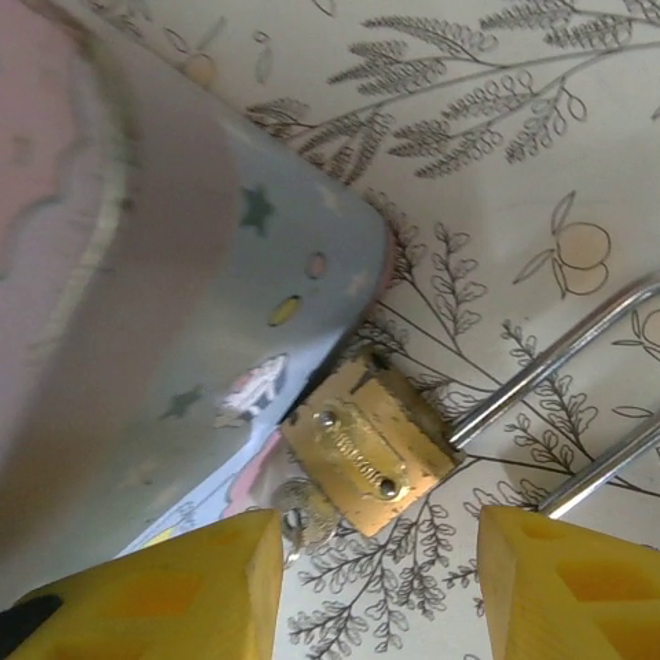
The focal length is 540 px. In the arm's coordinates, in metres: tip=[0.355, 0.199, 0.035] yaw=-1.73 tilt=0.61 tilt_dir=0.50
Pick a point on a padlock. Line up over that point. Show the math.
Padlock: at (367, 458)
Going straight down, the gripper lands at: (402, 515)
Gap right in the picture: about -0.006 m
Gap up in the picture: about 0.011 m
Picture right, in the arm's axes = (cos(yaw), sin(yaw)) = (cos(-1.73), sin(-1.73)) = (-0.159, -0.987)
Picture up, in the arm's axes = (-sin(yaw), cos(yaw)) = (0.987, -0.159)
Move = gap right * picture right + gap up * picture up = -0.006 * (-0.159, -0.987) + 0.011 * (0.987, -0.159) = (0.012, 0.004) m
Target = tip + move = (0.355, 0.199) + (0.012, 0.004) = (0.367, 0.203) m
Length of the move = sqrt(0.012^2 + 0.004^2) = 0.013 m
Already lined up (within 0.02 m)? 0.013 < 0.02, so yes
